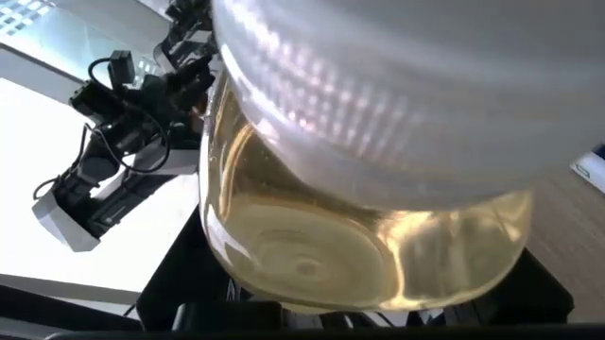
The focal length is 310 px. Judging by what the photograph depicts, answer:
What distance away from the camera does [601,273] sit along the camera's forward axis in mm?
312

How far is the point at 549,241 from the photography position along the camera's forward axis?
1.166ft

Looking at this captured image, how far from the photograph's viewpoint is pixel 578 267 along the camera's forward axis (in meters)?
0.325

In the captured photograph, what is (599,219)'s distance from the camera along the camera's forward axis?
337 mm

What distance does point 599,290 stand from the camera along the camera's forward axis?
306 mm

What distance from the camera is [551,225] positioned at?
36.2cm

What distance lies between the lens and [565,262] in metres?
0.335

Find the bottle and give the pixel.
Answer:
(368, 197)

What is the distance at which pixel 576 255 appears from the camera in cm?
33.2
